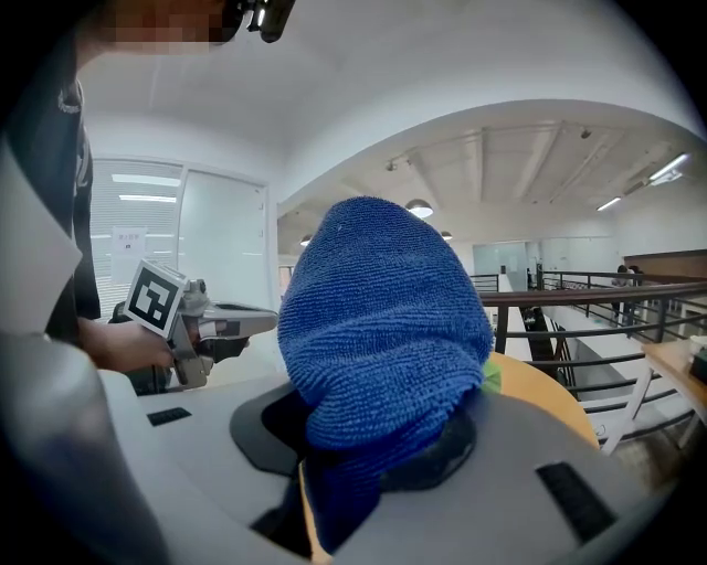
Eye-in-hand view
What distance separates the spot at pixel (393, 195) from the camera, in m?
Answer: 4.286
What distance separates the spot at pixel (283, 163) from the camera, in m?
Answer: 1.869
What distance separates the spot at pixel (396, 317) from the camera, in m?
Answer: 0.067
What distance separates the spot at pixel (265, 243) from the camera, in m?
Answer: 1.778
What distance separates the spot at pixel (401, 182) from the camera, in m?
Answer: 3.661
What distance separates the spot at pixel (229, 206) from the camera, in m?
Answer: 1.445
